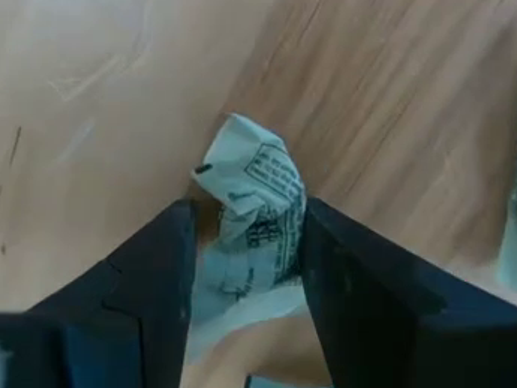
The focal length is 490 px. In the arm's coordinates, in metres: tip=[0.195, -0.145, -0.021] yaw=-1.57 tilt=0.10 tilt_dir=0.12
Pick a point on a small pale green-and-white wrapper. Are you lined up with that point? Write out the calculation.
Small pale green-and-white wrapper: at (255, 214)
Going straight down, the gripper lands at: (249, 221)
Gap right in the image ~ 0.000 m
Gap up in the image ~ 0.006 m
Image right, in the arm's axes = (cos(yaw), sin(yaw)) = (cos(-1.57), sin(-1.57)) = (0.001, -1.000)
Image up, in the arm's axes = (-sin(yaw), cos(yaw)) = (1.000, 0.001)
Move = gap right * image right + gap up * image up = 0.000 * (0.001, -1.000) + 0.006 * (1.000, 0.001) = (0.006, 0.000) m
Target = tip + move = (0.195, -0.145) + (0.006, 0.000) = (0.201, -0.145) m
Length of the move = sqrt(0.006**2 + 0.000**2) = 0.006 m
Lined up (within 0.02 m)? 0.006 < 0.02, so yes
